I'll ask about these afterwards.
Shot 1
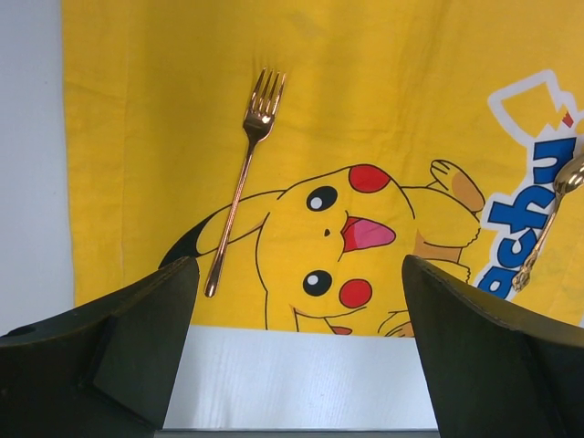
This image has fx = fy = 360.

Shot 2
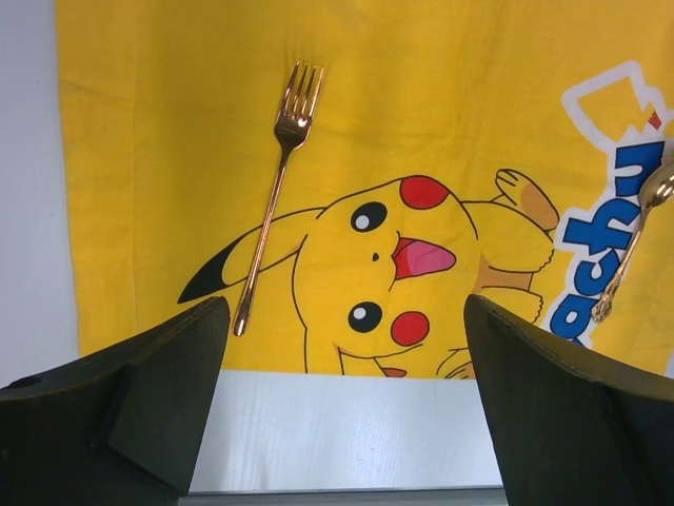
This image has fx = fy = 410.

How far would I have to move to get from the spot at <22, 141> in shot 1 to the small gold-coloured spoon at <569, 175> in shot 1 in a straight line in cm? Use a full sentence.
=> The estimated distance from the small gold-coloured spoon at <569, 175> in shot 1 to the spot at <22, 141> in shot 1 is 48.7 centimeters.
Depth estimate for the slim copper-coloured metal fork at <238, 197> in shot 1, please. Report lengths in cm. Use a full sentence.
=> The camera is separated from the slim copper-coloured metal fork at <238, 197> in shot 1 by 31.3 centimeters.
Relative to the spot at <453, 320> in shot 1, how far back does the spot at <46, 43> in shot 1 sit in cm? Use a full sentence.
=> Relative to the camera, the spot at <46, 43> in shot 1 is deeper than the spot at <453, 320> in shot 1 by 15.5 centimeters.
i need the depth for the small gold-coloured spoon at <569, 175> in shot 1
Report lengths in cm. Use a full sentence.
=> The camera's distance to the small gold-coloured spoon at <569, 175> in shot 1 comes out to 34.5 centimeters.
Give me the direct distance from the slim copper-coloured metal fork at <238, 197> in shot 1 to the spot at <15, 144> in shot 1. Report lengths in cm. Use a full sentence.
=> The distance of the slim copper-coloured metal fork at <238, 197> in shot 1 from the spot at <15, 144> in shot 1 is about 17.8 centimeters.
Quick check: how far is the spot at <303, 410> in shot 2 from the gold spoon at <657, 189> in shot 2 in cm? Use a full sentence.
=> In the real scene, the spot at <303, 410> in shot 2 and the gold spoon at <657, 189> in shot 2 are separated by 36.2 centimeters, point to point.
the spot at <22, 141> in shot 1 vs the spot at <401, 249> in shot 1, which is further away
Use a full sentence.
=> Given the spot at <22, 141> in shot 1 and the spot at <401, 249> in shot 1, the farther one from the lens is the spot at <401, 249> in shot 1.
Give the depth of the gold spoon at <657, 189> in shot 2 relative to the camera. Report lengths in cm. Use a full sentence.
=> The camera's distance to the gold spoon at <657, 189> in shot 2 comes out to 34.3 centimeters.
